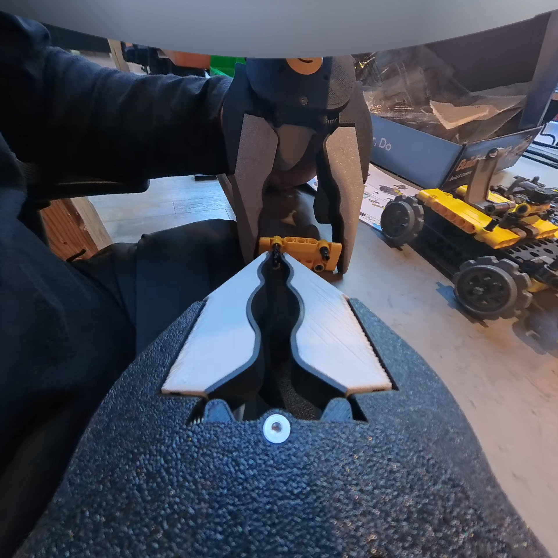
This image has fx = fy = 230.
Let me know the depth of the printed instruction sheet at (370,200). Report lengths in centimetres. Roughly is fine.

Roughly 26 cm.

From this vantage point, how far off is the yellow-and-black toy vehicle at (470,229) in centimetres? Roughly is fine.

Roughly 17 cm.

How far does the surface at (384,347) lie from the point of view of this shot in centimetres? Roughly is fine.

Roughly 8 cm.

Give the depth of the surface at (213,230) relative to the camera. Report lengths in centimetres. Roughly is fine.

Roughly 31 cm.

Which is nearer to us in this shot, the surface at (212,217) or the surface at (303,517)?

The surface at (303,517).

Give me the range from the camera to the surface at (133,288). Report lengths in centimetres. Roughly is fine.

Roughly 25 cm.

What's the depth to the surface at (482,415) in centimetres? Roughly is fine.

Roughly 11 cm.

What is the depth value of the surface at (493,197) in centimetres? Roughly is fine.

Roughly 20 cm.

